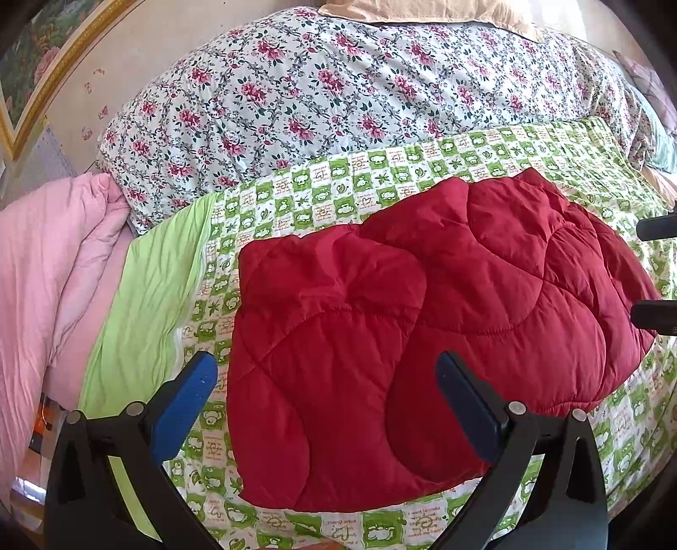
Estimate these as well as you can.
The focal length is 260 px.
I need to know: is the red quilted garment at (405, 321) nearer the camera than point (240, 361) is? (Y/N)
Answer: Y.
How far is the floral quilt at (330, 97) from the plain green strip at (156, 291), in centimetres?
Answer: 53.7
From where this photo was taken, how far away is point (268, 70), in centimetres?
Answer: 35.9
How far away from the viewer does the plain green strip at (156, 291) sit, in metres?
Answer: 0.485
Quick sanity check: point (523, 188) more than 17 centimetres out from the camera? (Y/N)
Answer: Y.
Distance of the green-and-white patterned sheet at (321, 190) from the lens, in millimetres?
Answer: 489
